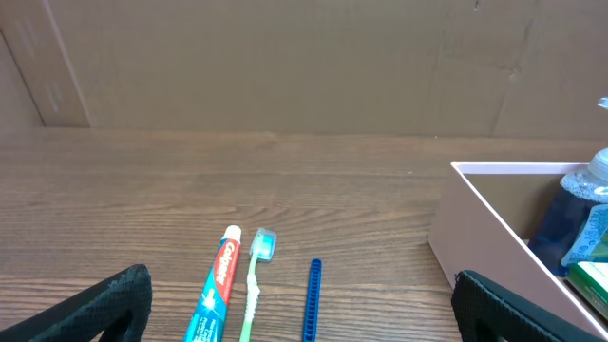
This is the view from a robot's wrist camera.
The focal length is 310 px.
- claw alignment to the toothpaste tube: 78 millimeters to the left, 147 millimeters down
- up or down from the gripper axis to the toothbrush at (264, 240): down
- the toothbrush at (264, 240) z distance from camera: 332 millimeters
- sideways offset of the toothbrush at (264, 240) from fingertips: 43 millimeters to the left
